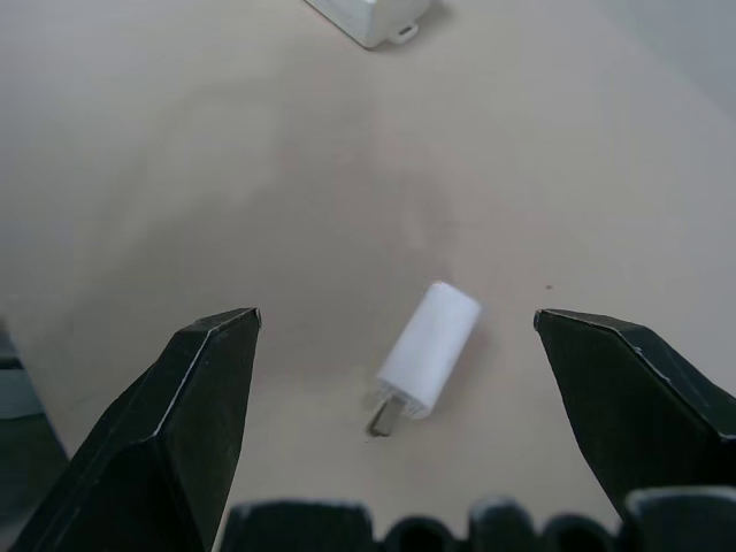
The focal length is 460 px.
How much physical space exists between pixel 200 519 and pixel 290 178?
0.195 m

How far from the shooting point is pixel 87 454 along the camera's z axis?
5.6 cm

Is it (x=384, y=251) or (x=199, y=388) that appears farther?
(x=384, y=251)

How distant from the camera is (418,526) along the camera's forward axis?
0.173 feet

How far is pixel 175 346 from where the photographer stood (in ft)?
0.236

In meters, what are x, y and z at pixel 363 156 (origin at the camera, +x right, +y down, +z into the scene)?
(0.001, -0.065, 0.251)

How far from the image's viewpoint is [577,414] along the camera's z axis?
8.6 centimetres

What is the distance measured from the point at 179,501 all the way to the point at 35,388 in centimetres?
17.1

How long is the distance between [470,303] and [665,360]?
4.79 inches

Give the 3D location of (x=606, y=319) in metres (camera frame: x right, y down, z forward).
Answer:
(0.046, 0.008, 0.085)

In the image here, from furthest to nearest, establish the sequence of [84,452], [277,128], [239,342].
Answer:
1. [277,128]
2. [239,342]
3. [84,452]

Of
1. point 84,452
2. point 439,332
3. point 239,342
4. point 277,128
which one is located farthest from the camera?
point 277,128

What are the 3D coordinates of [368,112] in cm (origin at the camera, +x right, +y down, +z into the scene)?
(0.4, -9.5, 26.4)

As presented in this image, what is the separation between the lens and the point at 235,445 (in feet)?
0.276

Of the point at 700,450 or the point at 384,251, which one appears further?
the point at 384,251

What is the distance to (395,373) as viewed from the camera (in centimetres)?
17.1

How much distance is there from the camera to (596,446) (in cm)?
8.0

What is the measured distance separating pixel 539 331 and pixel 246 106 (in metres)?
0.213

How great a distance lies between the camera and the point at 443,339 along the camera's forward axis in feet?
0.593

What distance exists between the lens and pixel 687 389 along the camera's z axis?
0.207 feet

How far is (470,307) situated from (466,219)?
7.1 centimetres

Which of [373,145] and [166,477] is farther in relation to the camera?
[373,145]
